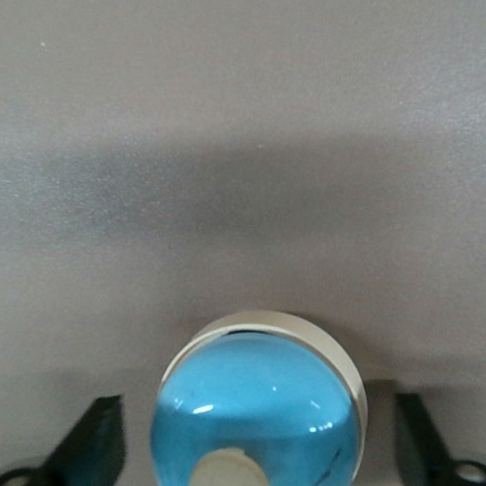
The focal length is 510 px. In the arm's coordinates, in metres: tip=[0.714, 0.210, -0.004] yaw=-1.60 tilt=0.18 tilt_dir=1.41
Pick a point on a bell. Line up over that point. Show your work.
Bell: pixel (258, 432)
Going straight down, the gripper lands at: (257, 408)
Error right in the image ≈ 0.009 m
Error up in the image ≈ 0.010 m, ignoring height (the point only appears below the landing spot because of the viewpoint)
Image right, in the arm's axes = (cos(yaw), sin(yaw)) = (cos(-1.60), sin(-1.60)) = (-0.029, -1.000)
Image up, in the arm's axes = (-sin(yaw), cos(yaw)) = (1.000, -0.029)
Move = error right × image right + error up × image up = 0.009 × (-0.029, -1.000) + 0.010 × (1.000, -0.029) = (0.010, -0.009) m
Goal = tip + move = (0.714, 0.210) + (0.010, -0.009) = (0.724, 0.201) m
Distance to move = √(0.010² + (-0.009)²) = 0.013 m
Lined up already (within 0.02 m)? 0.013 < 0.02, so yes
